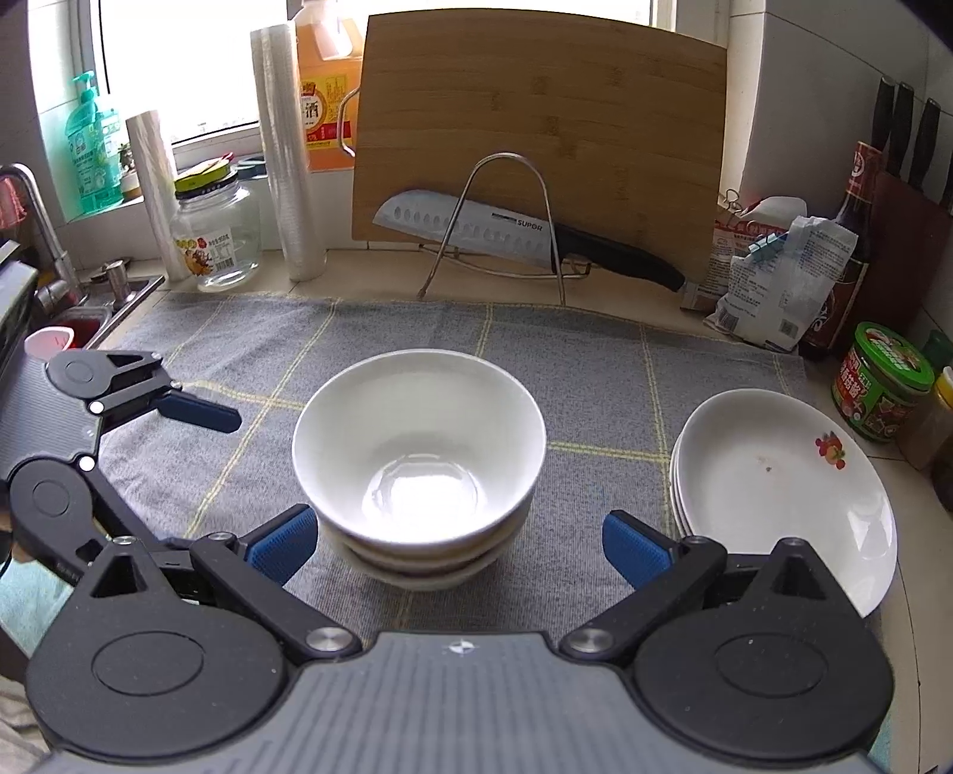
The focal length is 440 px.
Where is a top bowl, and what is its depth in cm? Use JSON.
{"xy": [417, 452], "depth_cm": 23.6}
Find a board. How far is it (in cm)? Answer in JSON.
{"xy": [539, 128], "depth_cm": 33.9}
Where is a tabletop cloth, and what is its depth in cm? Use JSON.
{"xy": [595, 369], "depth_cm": 35.5}
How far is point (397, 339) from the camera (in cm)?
38.5
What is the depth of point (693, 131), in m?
0.307
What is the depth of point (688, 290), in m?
0.410
